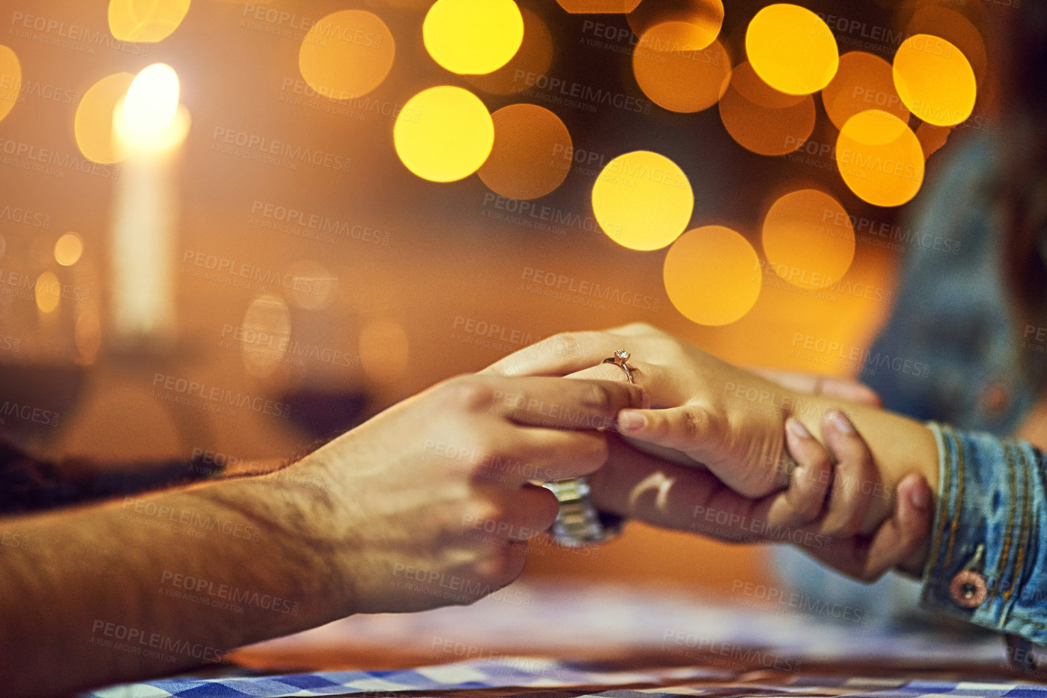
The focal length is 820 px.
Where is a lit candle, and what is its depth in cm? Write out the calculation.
Location: (146, 207)
Endpoints: (137, 341), (154, 65)
Span in the image = sqrt((154 - 137)^2 + (341 - 65)^2) = 277 px
Physical span: about 17.0 cm
Distance = focal length * physical span / span in the image = 820 * 17.0 / 277 = 50.3 cm
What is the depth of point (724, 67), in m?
0.74
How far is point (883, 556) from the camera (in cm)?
30.2
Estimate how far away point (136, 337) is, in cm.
51.8
